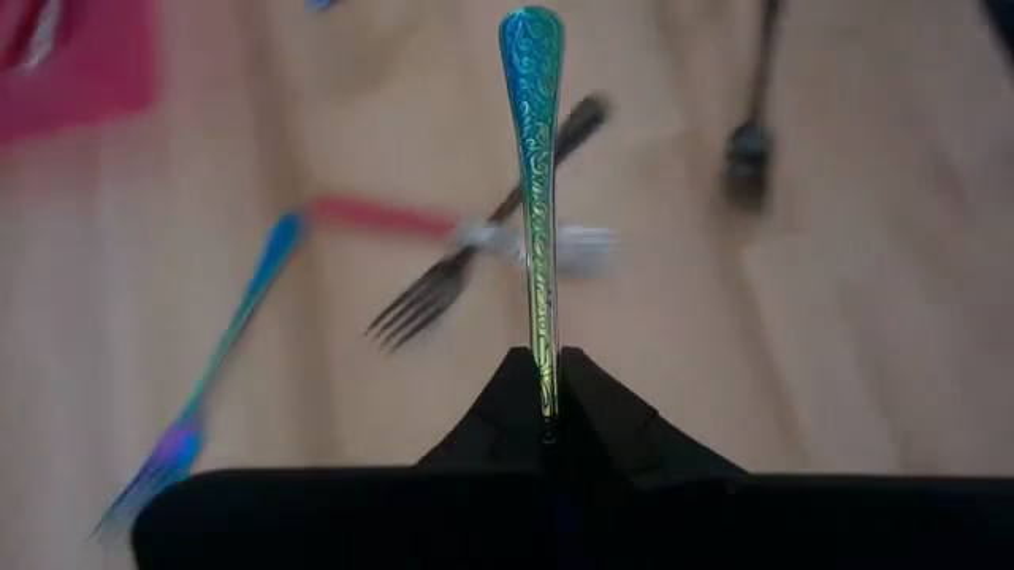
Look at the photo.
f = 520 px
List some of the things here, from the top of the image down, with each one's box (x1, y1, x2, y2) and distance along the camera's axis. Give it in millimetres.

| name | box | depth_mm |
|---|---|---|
| pink plastic tray | [0, 0, 157, 147] | 360 |
| dark metal fork | [726, 0, 783, 212] | 315 |
| dark metal fork | [364, 93, 608, 353] | 311 |

